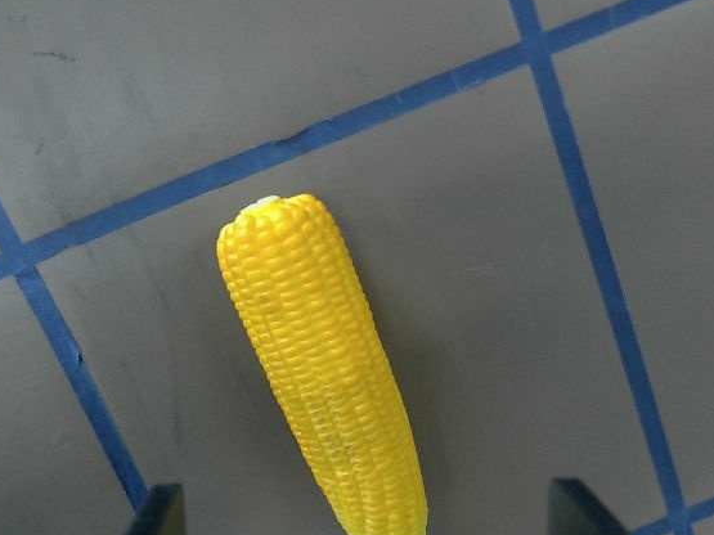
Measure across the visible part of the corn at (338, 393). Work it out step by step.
True size ≈ 4.7 cm
Opposite edges: (284, 416), (393, 372)
Apparent size = √((393 − 284)² + (416 − 372)²) = 118 px
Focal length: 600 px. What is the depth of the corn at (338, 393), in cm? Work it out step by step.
Distance from the camera = focal length × true size ÷ apparent size = 600 × 4.7 ÷ 118 = 23.9 cm
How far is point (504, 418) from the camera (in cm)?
28.3
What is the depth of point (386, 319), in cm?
27.1
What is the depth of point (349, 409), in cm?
22.9
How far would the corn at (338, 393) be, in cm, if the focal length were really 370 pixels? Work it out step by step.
Distance from the camera = focal length × true size ÷ apparent size = 370 × 4.7 ÷ 118 = 14.7 cm
